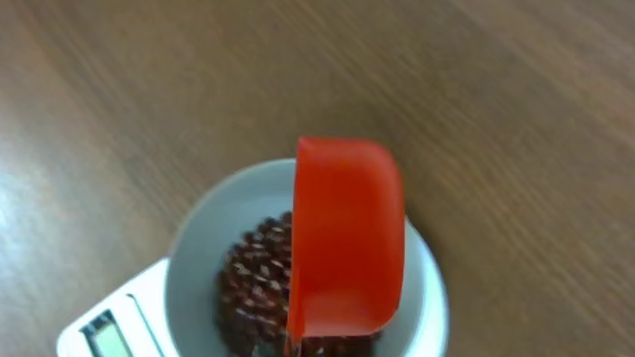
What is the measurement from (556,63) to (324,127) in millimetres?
170

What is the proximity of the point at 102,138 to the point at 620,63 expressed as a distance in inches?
14.98

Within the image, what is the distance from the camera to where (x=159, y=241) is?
308 mm

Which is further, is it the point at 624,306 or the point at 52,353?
the point at 52,353

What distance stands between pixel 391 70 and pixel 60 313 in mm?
290

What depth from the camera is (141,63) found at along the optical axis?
1.215 ft

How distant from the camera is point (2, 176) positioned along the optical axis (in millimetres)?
343

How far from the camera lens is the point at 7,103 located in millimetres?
370

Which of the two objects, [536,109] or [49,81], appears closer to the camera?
[536,109]

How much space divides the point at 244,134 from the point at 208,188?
0.049m

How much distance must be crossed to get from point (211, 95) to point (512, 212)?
231mm

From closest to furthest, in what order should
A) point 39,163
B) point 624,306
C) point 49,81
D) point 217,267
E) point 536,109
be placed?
point 217,267
point 624,306
point 536,109
point 39,163
point 49,81

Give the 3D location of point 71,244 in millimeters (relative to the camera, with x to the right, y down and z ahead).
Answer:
(-176, 48, 314)

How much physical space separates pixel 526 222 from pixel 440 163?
0.065 metres

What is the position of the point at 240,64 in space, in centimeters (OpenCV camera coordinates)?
(-6.1, -8.9, 35.9)

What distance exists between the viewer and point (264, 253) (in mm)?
245

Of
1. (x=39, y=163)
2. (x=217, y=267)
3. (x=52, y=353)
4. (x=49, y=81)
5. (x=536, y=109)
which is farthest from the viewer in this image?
(x=49, y=81)

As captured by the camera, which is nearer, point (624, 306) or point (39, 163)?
point (624, 306)

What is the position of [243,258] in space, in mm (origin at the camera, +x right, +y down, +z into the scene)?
(-40, 44, 244)

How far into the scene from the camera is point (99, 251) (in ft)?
1.015

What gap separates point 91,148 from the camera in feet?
1.126

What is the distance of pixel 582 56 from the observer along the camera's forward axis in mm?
331

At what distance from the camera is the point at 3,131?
359 mm
